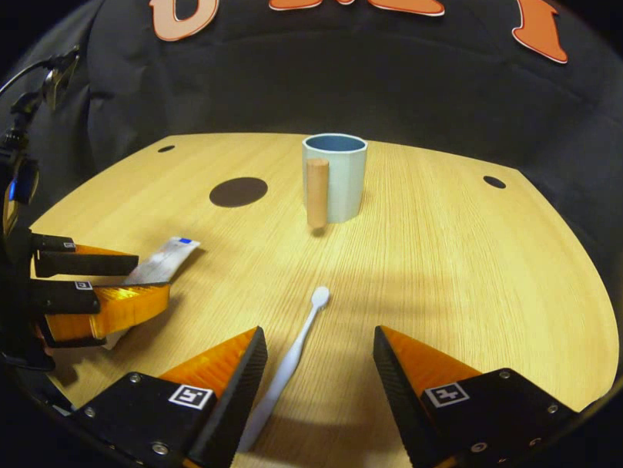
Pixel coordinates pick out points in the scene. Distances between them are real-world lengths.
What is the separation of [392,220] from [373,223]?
27 mm

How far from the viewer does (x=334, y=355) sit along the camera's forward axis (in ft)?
0.562

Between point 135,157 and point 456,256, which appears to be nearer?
point 456,256

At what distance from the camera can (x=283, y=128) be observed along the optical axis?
2.031 feet

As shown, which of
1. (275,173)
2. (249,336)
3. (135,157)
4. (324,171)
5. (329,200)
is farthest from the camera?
(135,157)

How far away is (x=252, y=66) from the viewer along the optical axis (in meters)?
0.470

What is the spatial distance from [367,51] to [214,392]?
61.1 cm

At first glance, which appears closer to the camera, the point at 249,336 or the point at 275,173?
the point at 249,336

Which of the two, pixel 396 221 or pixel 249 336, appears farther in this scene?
pixel 396 221

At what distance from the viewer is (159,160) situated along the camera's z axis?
534mm

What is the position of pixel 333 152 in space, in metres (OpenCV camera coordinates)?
(0.023, -0.095, 0.240)

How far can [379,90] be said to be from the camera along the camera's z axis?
0.457 meters

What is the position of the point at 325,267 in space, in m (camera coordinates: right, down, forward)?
(0.014, 0.038, 0.248)

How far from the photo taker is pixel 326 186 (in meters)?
0.238

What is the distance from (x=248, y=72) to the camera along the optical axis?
486 millimetres

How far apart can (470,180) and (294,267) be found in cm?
40.9

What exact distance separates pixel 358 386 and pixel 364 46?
0.619 metres

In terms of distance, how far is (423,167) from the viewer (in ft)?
1.497

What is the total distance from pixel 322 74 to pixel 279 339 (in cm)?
58.2

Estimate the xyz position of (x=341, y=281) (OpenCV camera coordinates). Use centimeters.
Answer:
(2.9, 5.2, 23.2)

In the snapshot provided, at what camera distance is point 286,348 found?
17.6cm

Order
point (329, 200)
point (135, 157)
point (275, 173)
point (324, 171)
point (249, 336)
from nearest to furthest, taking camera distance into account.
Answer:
point (249, 336) → point (324, 171) → point (329, 200) → point (275, 173) → point (135, 157)

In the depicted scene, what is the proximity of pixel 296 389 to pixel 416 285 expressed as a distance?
15.4 centimetres
